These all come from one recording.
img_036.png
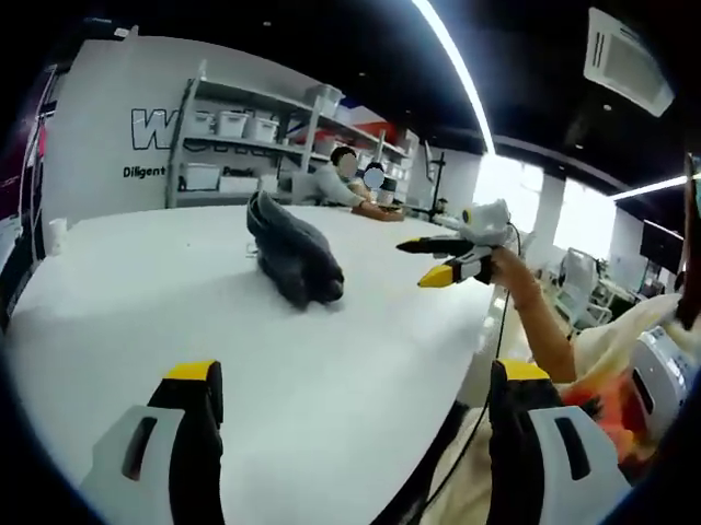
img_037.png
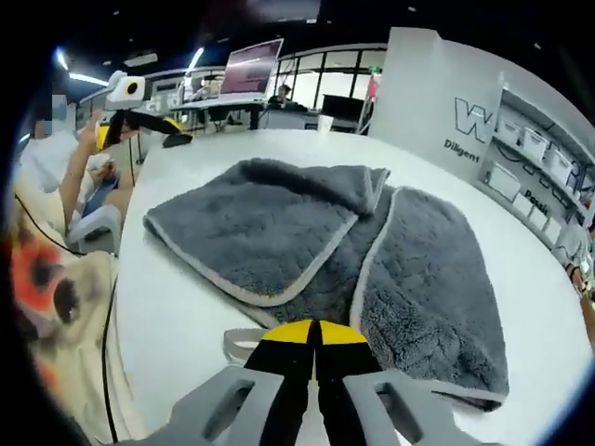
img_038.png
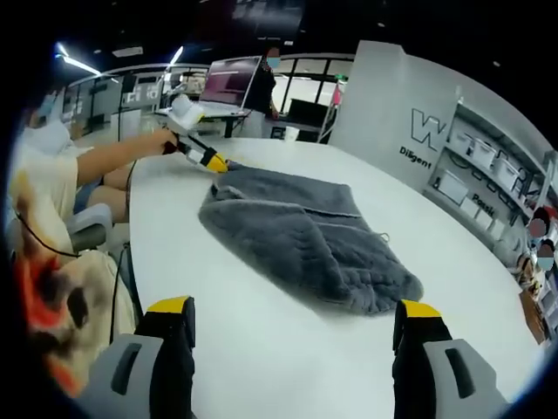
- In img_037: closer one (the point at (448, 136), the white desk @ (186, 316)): white desk @ (186, 316)
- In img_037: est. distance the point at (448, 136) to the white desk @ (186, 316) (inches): 111.4
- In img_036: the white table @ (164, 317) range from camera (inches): 8.7
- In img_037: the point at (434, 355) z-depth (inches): 3.8
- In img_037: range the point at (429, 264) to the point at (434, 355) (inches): 3.8
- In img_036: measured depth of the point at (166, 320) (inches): 8.6
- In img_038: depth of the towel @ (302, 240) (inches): 9.8
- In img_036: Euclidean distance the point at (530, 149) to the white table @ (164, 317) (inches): 246.0
